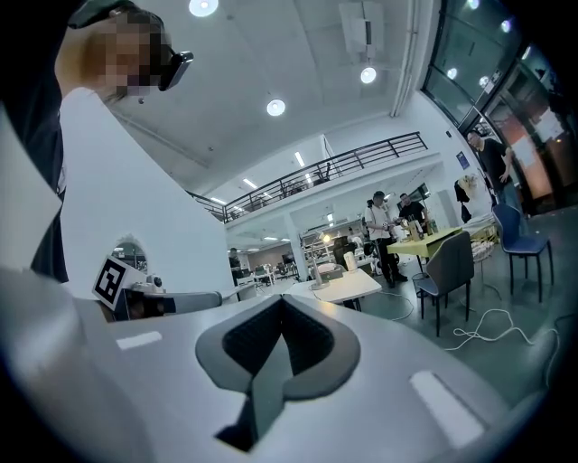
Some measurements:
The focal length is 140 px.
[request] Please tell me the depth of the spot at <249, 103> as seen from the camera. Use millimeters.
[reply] 3484 millimeters from the camera.
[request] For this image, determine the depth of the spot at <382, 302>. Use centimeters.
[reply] Its depth is about 163.9 centimeters.
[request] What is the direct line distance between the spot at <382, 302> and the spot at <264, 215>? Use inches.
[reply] Somewhere around 148.3 inches.
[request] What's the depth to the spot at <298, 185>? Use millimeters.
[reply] It's 4419 millimeters away.
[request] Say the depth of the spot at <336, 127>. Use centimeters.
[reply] The camera is 401.1 centimeters from the spot at <336, 127>.
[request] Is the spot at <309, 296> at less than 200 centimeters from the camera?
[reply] Yes
